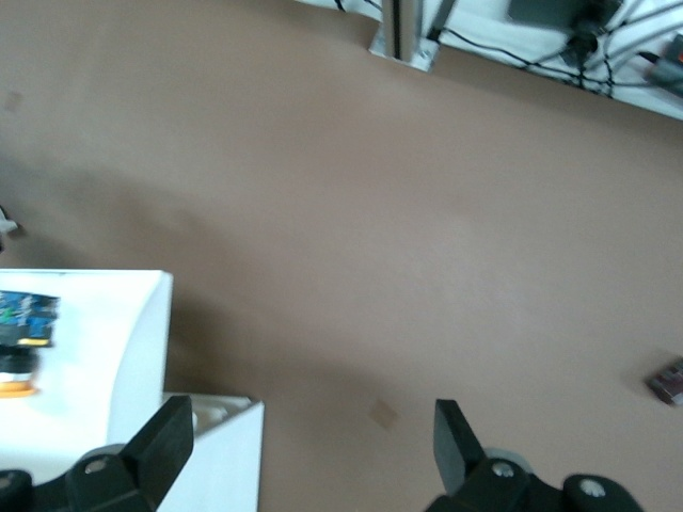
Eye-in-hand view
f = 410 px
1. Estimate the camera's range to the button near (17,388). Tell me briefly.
Maybe 32.4 centimetres.
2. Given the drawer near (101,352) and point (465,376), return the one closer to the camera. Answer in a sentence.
The drawer near (101,352) is nearer the lens.
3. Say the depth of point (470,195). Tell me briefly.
50.2 centimetres or so.
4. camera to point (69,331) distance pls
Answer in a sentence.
Point (69,331) sits about 32.9 centimetres away.
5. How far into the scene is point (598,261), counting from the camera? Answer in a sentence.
That's 47.2 centimetres.
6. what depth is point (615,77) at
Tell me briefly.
Around 49.6 centimetres.
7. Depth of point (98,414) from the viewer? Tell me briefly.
Looks like 31.2 centimetres.
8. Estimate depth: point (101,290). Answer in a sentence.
Point (101,290) sits about 32.8 centimetres away.
